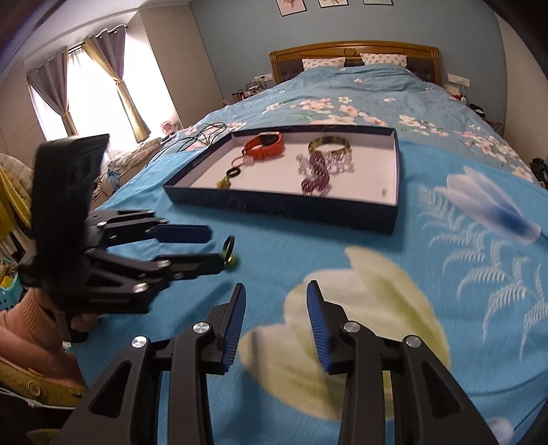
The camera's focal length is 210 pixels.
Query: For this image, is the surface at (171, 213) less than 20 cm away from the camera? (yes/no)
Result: no
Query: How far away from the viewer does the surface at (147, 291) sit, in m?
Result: Depth: 0.102 m.
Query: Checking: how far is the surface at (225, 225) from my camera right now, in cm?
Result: Its depth is about 22.1 cm.
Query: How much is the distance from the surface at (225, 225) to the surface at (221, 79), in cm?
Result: Estimated: 305.5 cm.
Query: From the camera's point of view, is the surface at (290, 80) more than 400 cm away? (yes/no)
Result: no
